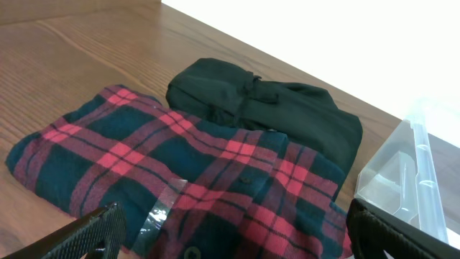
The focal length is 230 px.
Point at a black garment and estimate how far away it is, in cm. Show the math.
Pixel: (216, 91)
Endpoints: (180, 73), (359, 141)
Apparent size = sqrt((359 - 180)^2 + (141 - 73)^2) = 191 px
Actual size: about 28.3 cm
Depth = focal length * actual size / apparent size = 230 * 28.3 / 191 = 34.1 cm
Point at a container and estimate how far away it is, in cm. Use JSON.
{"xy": [407, 183], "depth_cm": 19.5}
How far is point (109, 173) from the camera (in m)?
0.19
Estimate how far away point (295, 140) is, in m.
0.29
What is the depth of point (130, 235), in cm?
16.5
